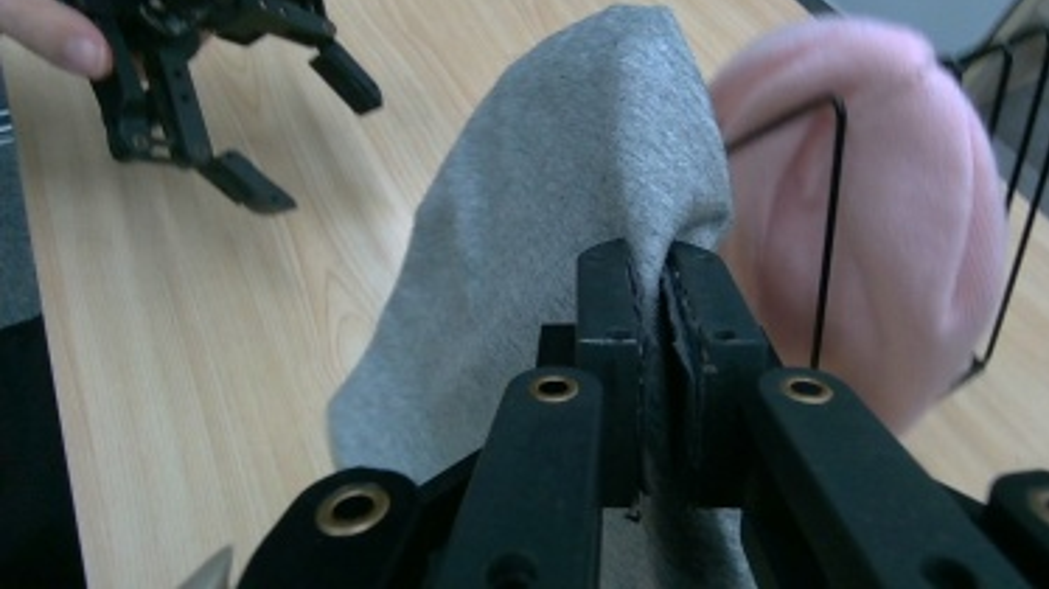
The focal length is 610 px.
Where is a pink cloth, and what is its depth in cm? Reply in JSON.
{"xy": [898, 180], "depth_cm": 20.0}
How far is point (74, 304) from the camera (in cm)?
30.5
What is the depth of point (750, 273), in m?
0.267
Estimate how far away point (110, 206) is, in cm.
34.0
